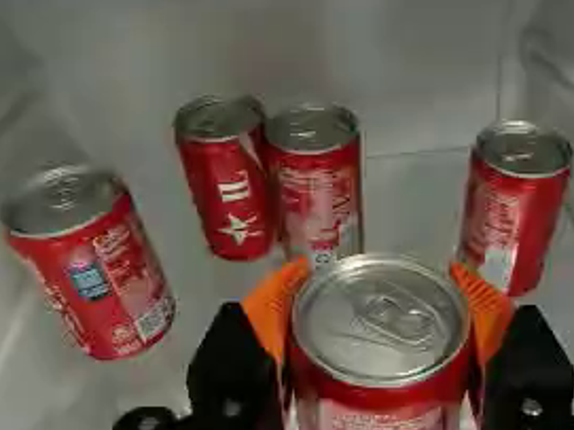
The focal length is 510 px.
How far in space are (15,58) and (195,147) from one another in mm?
164

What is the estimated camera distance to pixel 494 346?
5.52 inches

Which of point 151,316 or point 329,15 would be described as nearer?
point 151,316

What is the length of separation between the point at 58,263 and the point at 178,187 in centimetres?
23.0

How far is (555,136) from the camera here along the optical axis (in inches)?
10.43

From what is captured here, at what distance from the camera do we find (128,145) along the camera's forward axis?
464mm

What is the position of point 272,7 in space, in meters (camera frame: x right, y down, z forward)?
(-0.010, -0.165, 0.407)

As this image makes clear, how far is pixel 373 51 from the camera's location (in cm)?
42.9

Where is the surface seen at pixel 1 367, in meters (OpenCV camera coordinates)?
(-0.162, 0.088, 0.333)

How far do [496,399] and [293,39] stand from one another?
359 mm

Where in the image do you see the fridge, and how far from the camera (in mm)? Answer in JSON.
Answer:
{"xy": [433, 7], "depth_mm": 405}

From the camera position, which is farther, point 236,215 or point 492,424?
point 236,215

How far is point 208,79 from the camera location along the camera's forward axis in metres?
0.440

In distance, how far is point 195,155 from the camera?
315 millimetres

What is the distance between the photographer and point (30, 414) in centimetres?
33.9

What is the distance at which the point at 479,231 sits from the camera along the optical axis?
11.15 inches

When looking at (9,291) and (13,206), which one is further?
(9,291)

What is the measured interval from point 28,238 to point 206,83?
0.224 meters
